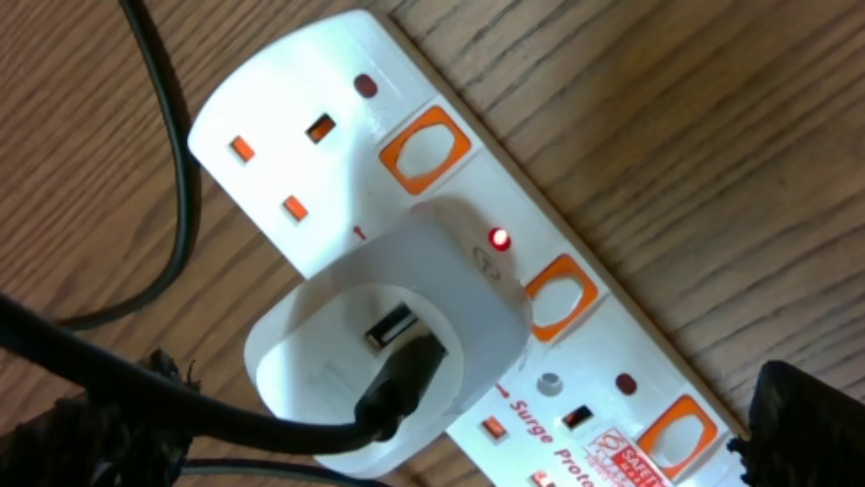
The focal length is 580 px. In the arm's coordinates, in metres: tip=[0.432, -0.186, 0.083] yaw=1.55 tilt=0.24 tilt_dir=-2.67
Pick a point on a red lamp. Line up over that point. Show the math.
Red lamp: pixel (499, 238)
Where the gripper would land: (494, 298)
Gap right in the image ≈ -0.001 m
Gap up in the image ≈ 0.005 m
Image right, in the arm's axes = (cos(yaw), sin(yaw)) = (cos(1.55), sin(1.55)) = (0.021, 1.000)
Image up, in the arm's axes = (-sin(yaw), cos(yaw)) = (-1.000, 0.021)
Move = gap right * image right + gap up * image up = -0.001 * (0.021, 1.000) + 0.005 * (-1.000, 0.021) = (-0.005, -0.001) m
Target = tip + move = (0.432, -0.186) + (-0.005, -0.001) = (0.427, -0.187) m
Distance to move = sqrt((-0.005)^2 + (-0.001)^2) = 0.005 m
Lined up before moving (within 0.02 m)? 0.005 < 0.02, so yes
